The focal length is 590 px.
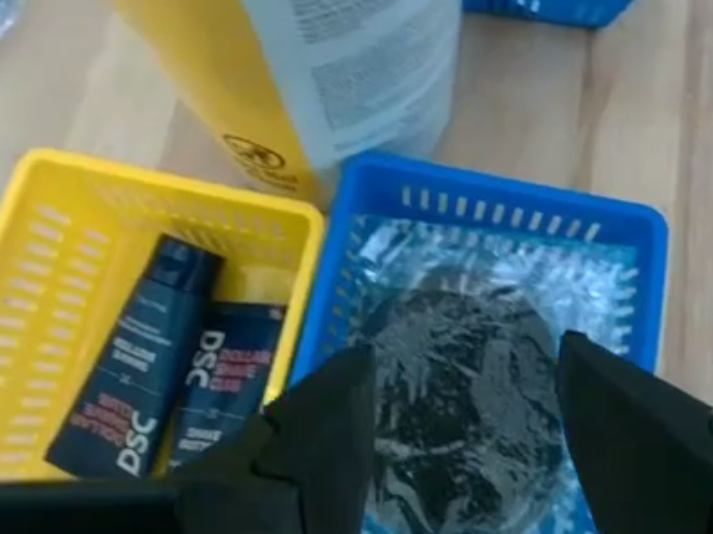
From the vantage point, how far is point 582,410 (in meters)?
0.091

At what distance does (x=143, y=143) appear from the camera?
0.279 metres

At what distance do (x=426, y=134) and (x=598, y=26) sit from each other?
11.2 centimetres

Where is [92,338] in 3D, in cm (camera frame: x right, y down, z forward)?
(-11.0, 3.0, 25.7)

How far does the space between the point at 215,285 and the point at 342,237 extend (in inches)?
2.66

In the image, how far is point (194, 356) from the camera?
24.1 cm

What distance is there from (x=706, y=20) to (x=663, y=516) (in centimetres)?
28.3

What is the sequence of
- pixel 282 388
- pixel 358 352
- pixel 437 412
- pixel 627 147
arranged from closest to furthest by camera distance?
1. pixel 358 352
2. pixel 282 388
3. pixel 437 412
4. pixel 627 147

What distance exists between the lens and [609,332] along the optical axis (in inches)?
8.03

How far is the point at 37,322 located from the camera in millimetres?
233

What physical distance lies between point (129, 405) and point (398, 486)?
108 mm

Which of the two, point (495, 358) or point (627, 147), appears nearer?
point (495, 358)

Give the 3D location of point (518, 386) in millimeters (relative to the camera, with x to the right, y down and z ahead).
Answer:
(60, 44, 212)

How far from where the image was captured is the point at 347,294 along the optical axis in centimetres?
21.8

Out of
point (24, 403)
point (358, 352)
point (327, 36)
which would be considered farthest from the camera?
point (24, 403)

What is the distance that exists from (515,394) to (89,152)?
21.9 centimetres

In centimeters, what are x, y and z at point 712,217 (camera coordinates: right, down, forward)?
(15.8, -2.2, 24.5)

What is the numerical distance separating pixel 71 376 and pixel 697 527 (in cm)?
24.6

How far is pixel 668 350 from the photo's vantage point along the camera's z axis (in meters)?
0.234

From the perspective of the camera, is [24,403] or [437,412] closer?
[437,412]

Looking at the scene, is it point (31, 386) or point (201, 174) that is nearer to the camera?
point (31, 386)

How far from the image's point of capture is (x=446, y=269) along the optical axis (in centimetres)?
22.6

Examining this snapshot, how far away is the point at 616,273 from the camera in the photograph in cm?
20.9
